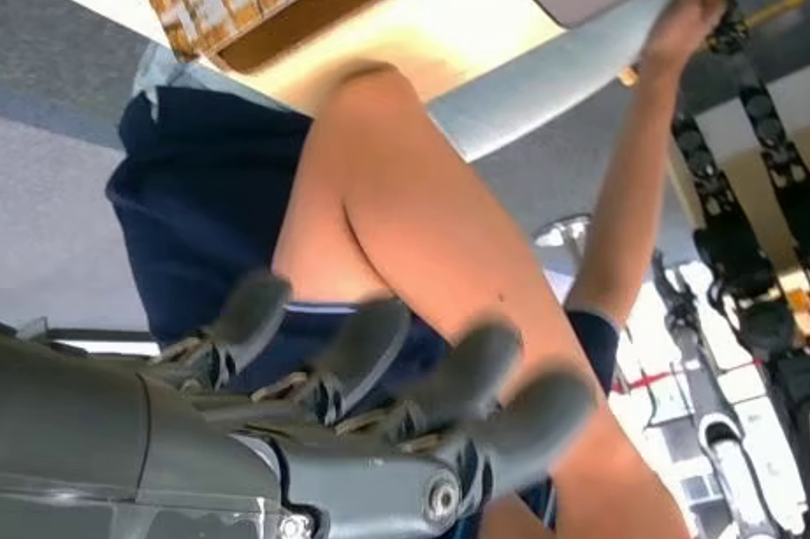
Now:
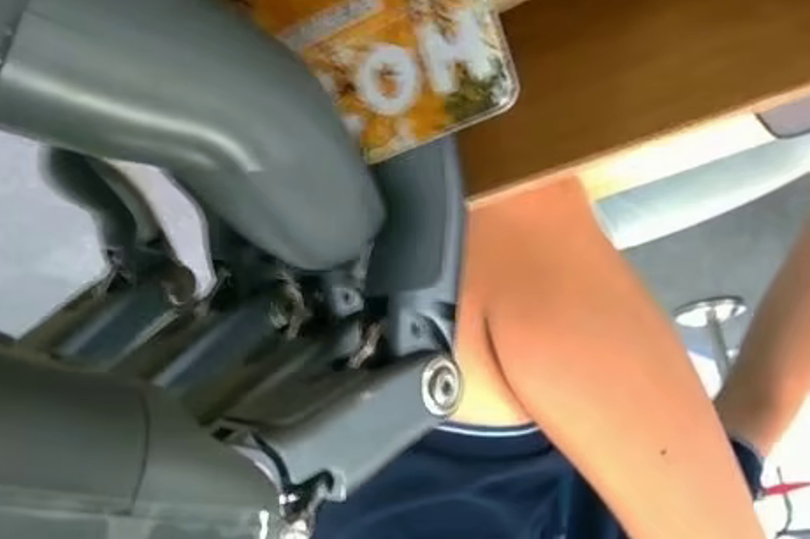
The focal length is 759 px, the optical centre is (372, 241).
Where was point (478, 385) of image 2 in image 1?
[345, 265]
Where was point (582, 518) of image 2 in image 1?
hidden
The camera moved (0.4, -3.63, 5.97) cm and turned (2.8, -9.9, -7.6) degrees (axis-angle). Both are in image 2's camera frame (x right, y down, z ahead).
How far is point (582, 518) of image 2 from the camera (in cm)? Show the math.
Same point in image 1: hidden, so can't triangulate
Depth ~ 47.2 cm
